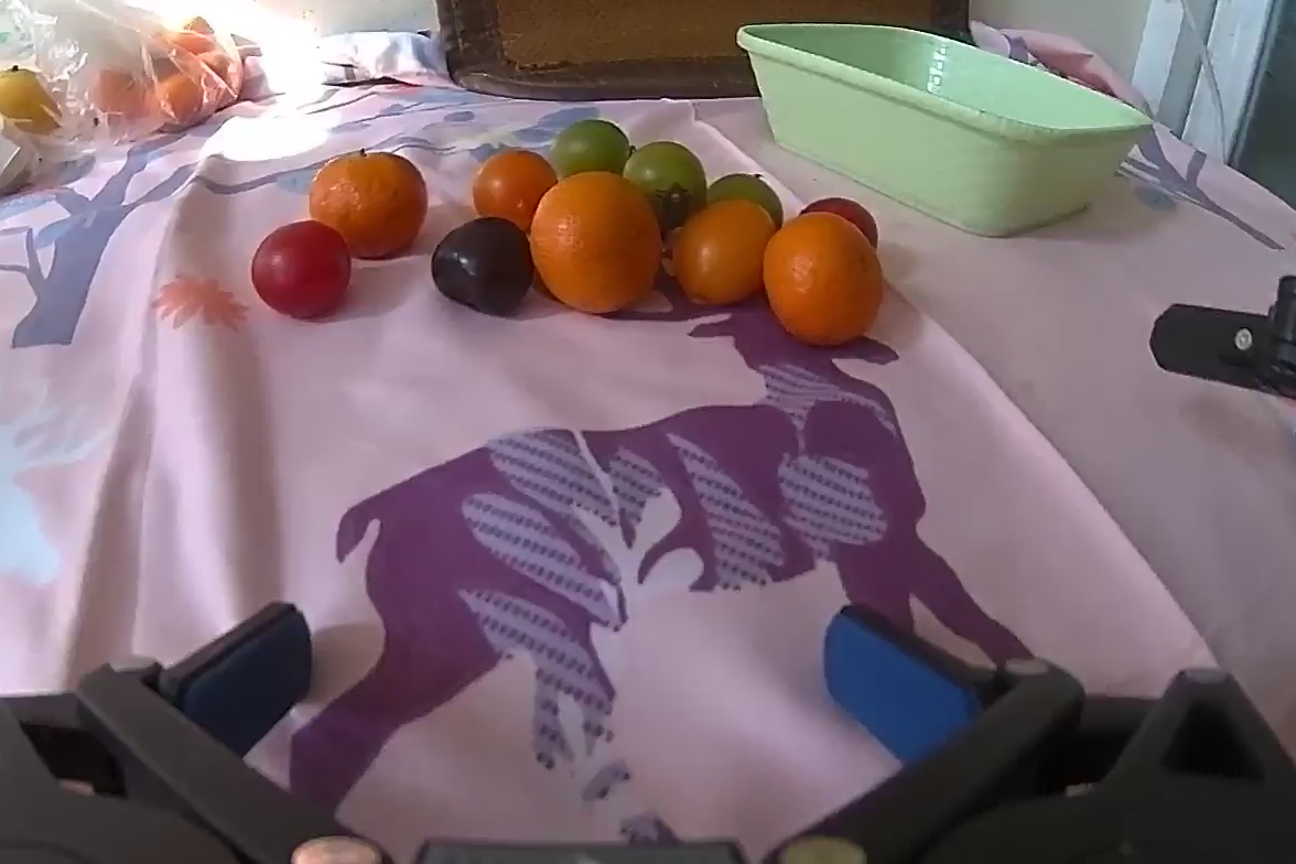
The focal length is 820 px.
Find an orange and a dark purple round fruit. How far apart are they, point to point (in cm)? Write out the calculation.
Orange: pixel (592, 240), depth ≈ 22.1 cm
Dark purple round fruit: pixel (482, 265), depth ≈ 23.0 cm
Difference in the image plane ≈ 3.2 cm
Depth difference = 23.0 - 22.1 = 0.9 cm
Straight-line distance = √(difference in the image plane² + depth difference²) = √(3.2² + 0.9²) = 3.3 cm
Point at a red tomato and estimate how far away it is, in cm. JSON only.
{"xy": [298, 265], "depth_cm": 22.5}
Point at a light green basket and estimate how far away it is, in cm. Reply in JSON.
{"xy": [984, 141], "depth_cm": 26.6}
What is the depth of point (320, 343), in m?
0.23
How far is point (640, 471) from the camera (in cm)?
18.8
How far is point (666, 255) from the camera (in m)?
0.27
